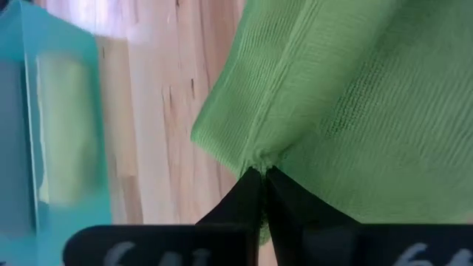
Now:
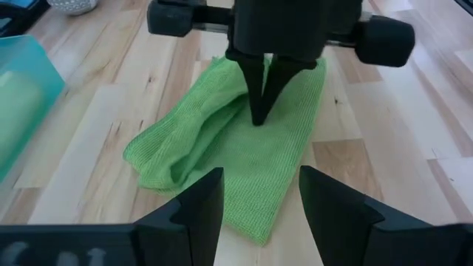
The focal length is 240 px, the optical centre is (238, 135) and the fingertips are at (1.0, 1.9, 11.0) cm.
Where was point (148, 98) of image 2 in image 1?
[186, 41]
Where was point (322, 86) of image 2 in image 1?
out of view
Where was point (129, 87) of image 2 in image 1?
[158, 24]
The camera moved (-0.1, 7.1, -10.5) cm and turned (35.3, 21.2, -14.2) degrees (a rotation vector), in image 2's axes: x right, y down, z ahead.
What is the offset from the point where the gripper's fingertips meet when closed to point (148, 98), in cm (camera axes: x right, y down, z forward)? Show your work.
In image 1: (186, 41)
Lens distortion: small
With the camera's turn undone = (186, 41) rotated by (-35.3, -21.2, 14.2) degrees = (94, 169)
Parallax in y = 169 - 98 = 71 px
Pixels from centre = 169 - 135 = 34 px
Depth = (focal length × move down - pixels from centre × move ahead) / parallax = (240 × 7.1 - 34 × (-10.5)) / 71 = (1704 - (-357)) / 71 = 2061 / 71 = 29.0 cm
Right of the camera = (x - centre x) × depth / focal length = (148 - 238) × 29.0 / 240 = -10.9 cm
Down from the camera = (y - centre y) × depth / focal length = (98 - 135) × 29.0 / 240 = -4.5 cm
From the fingertips = (right, down, depth) - fingertips = (-10.9, -4.5, 29.0) - (1.0, 1.9, 11.0) = (-11.9, -6.4, 18.0) cm
Between the fingers? no
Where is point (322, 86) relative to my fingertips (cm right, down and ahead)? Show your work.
In image 1: out of view, so can't triangulate
Depth ≈ 25.2 cm
Right of the camera = (x - centre x) × depth / focal length = (322 - 238) × 25.2 / 240 = 8.8 cm
Down from the camera = (y - centre y) × depth / focal length = (86 - 135) × 25.2 / 240 = -5.1 cm
From the fingertips = (right, down, depth) - fingertips = (8.8, -5.1, 25.2) - (1.0, 1.9, 11.0) = (7.8, -7.0, 14.2) cm
Between the fingers? no
